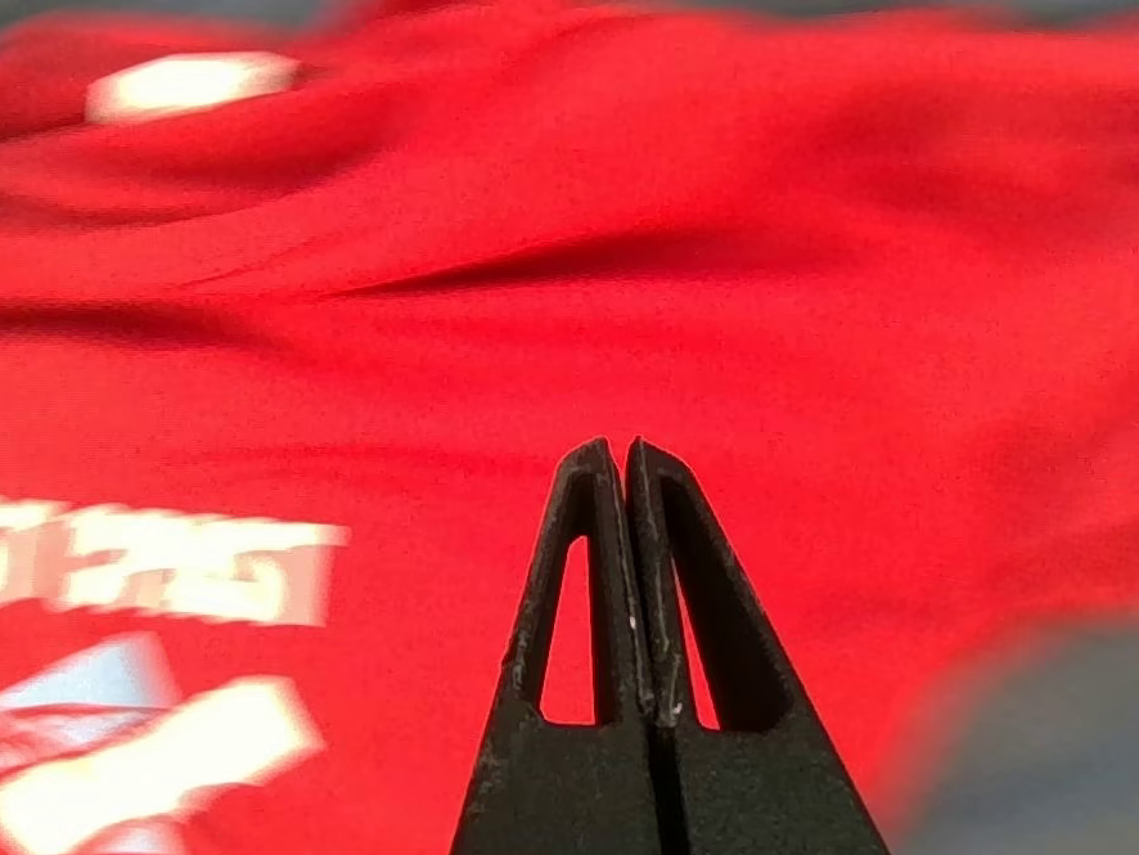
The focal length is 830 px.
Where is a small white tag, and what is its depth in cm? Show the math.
Pixel: (176, 85)
Endpoints: (87, 102), (293, 61)
Size in pixels = √((293 − 87)² + (102 − 61)²) = 210 px
Real size ≈ 5.0 cm
Depth = focal length × real size / size in pixels = 830 × 5.0 / 210 = 19.8 cm
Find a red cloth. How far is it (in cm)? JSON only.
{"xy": [931, 259], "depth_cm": 20.1}
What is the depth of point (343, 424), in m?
0.212
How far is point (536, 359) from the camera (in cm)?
20.2
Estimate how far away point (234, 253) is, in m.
0.202
